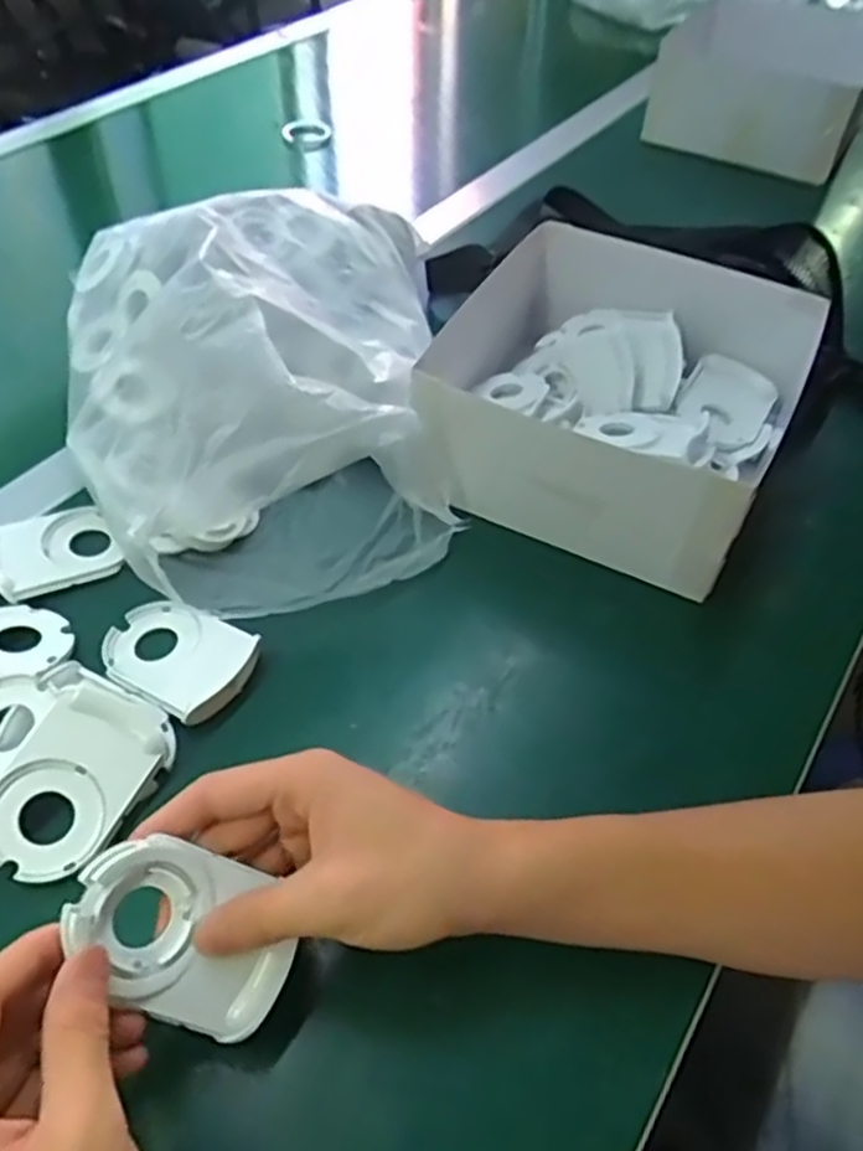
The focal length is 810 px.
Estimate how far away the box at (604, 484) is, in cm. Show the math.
Opposite edges: (437, 335), (769, 464)
Real size: about 22.8 cm
Size in pixels = sqrt((769 - 437)^2 + (464 - 335)^2) = 356 px
Depth = focal length * real size / size in pixels = 810 * 22.8 / 356 = 51.9 cm
